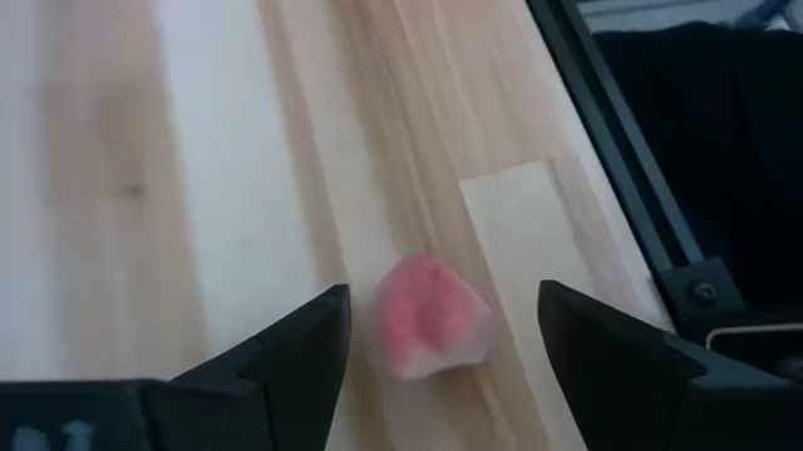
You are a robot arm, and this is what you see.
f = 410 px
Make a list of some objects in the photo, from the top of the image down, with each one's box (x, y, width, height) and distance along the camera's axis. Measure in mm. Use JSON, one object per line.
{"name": "black metal frame", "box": [526, 0, 227, 345], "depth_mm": 127}
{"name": "pink strawberry toy", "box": [379, 256, 114, 122], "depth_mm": 113}

